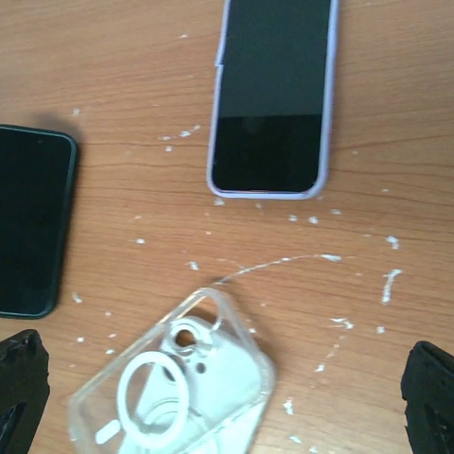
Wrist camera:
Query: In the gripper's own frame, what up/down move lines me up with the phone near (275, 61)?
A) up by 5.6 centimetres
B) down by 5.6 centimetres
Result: A
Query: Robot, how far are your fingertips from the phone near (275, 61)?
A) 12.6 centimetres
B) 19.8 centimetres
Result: B
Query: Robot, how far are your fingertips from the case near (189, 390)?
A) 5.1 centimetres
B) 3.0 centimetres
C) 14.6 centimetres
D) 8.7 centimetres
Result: C
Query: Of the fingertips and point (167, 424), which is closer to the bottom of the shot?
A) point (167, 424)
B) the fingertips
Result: A
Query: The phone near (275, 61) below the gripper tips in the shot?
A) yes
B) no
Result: B
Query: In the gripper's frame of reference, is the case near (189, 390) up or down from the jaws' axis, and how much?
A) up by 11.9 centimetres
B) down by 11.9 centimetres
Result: B
